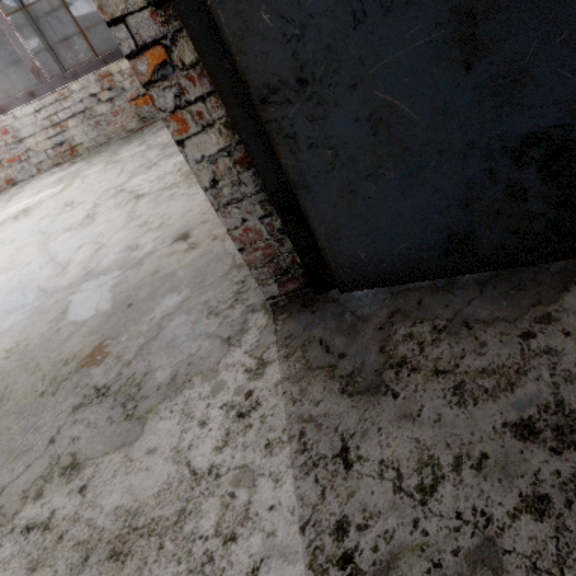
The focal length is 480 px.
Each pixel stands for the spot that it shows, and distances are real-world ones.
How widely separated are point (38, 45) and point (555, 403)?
21.0 meters

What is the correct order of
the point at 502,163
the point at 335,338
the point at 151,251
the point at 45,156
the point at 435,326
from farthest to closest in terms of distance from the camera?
1. the point at 45,156
2. the point at 151,251
3. the point at 335,338
4. the point at 435,326
5. the point at 502,163

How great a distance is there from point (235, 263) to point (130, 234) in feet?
3.66

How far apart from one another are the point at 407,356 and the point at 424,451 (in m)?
0.33

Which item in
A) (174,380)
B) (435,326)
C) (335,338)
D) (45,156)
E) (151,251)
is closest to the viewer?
(435,326)

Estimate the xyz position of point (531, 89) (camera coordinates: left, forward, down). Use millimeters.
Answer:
(-653, 1228, -534)

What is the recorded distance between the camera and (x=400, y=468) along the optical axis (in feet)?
4.32

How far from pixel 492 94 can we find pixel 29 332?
8.39 feet

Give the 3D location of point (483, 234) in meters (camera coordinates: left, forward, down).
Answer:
(-0.65, 1.58, -0.18)

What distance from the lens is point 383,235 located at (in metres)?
1.67

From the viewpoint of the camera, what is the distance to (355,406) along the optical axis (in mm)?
1513

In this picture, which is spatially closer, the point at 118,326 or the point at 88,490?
the point at 88,490

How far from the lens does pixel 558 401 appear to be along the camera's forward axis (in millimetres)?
1267

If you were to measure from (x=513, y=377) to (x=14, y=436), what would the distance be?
1.93 metres

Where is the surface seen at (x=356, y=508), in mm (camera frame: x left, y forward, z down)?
(-178, 1291, 557)

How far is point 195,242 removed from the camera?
2.73m

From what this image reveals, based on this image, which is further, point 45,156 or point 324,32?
point 45,156

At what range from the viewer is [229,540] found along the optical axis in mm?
1372

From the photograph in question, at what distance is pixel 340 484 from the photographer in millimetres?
1355

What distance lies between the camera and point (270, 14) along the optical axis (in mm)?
1236

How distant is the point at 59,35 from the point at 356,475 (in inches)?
810

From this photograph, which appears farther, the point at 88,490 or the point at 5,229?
the point at 5,229

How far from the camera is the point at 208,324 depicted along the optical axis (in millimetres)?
2110
